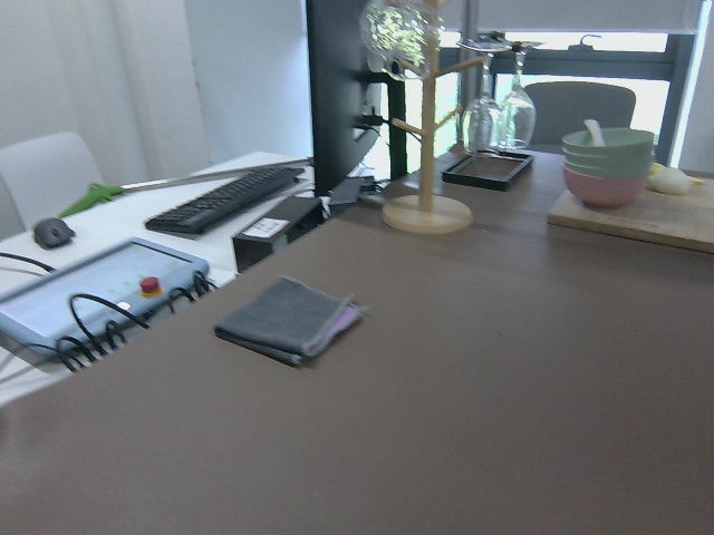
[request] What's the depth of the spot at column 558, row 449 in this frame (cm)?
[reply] Its depth is about 45.9 centimeters.
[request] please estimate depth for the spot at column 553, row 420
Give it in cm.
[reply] Estimated at 49.3 centimeters.
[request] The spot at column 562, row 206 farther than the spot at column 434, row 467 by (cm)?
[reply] Around 50.5 centimeters deeper.
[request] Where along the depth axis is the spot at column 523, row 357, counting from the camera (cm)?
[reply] It's about 59.0 centimeters away.
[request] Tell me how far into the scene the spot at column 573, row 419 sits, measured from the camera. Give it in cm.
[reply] Maybe 49.3 centimeters.
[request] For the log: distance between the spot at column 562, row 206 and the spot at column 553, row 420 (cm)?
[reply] Approximately 56.4 centimeters.
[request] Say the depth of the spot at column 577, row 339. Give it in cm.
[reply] It's about 61.6 centimeters away.
